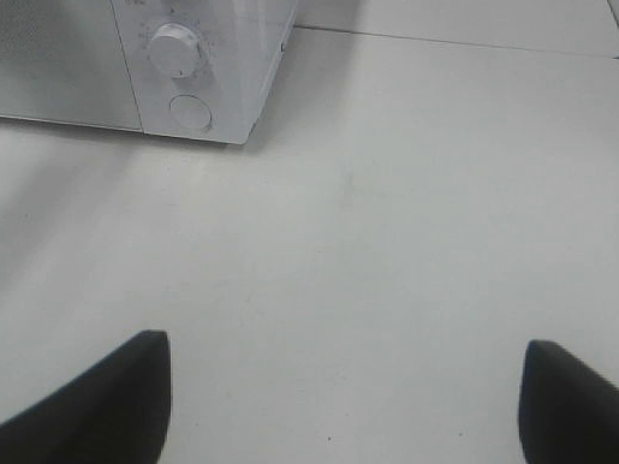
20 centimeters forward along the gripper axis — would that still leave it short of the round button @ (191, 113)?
yes
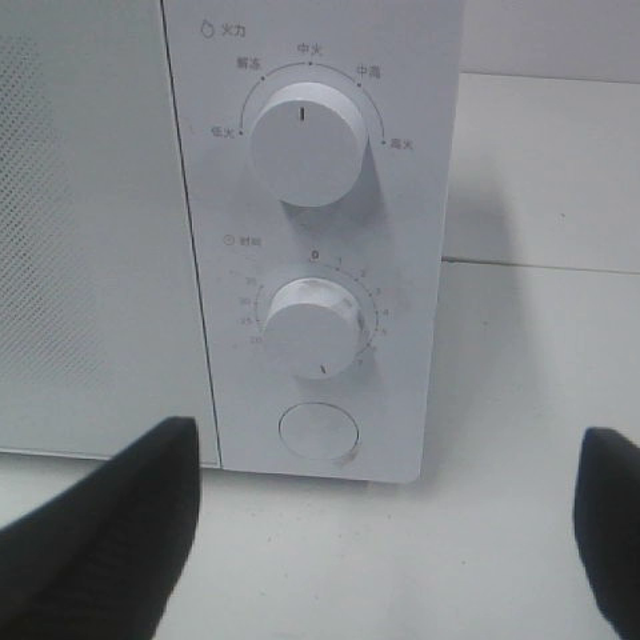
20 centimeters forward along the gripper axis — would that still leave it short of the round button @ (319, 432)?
no
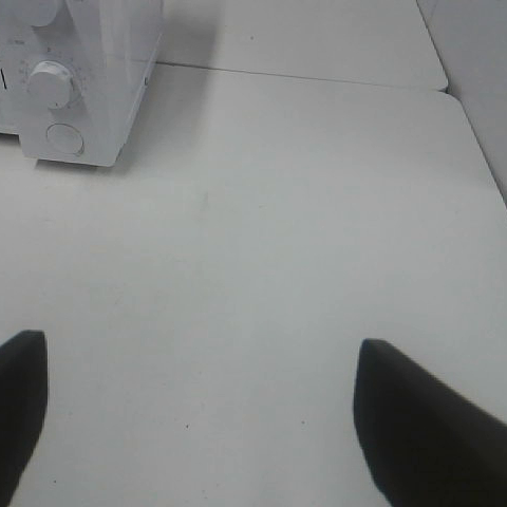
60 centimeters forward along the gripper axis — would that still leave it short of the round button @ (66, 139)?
no
